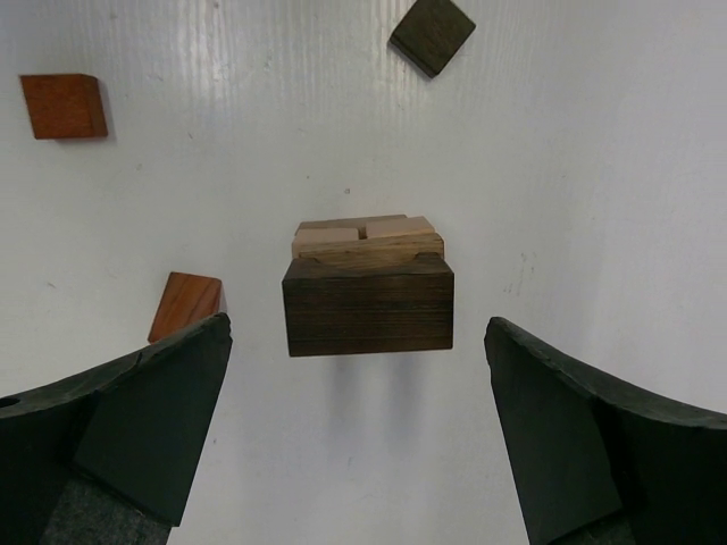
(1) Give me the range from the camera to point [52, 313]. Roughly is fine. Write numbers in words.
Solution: Two hundred fifty-nine millimetres.
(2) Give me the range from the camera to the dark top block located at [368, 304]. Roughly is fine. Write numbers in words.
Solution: One hundred fifty-five millimetres.
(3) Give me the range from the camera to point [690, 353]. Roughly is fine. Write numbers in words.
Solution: Two hundred eighty-nine millimetres.
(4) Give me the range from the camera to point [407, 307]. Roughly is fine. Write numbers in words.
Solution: One hundred fifty-five millimetres.
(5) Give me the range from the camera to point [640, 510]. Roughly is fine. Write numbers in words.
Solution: Sixty-five millimetres.
